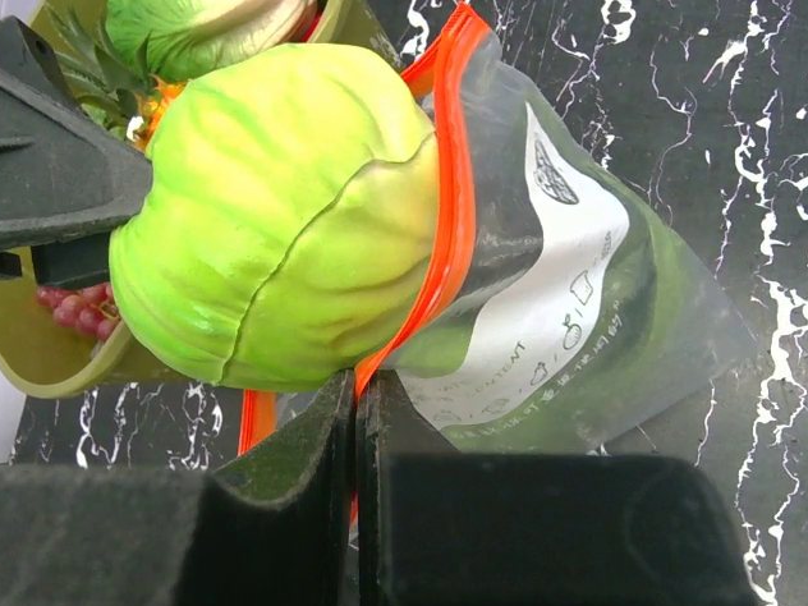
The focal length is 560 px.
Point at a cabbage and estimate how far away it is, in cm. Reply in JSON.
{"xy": [271, 252], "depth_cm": 12.3}
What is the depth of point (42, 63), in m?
0.20
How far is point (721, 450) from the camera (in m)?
0.35
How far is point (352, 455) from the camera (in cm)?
12.8
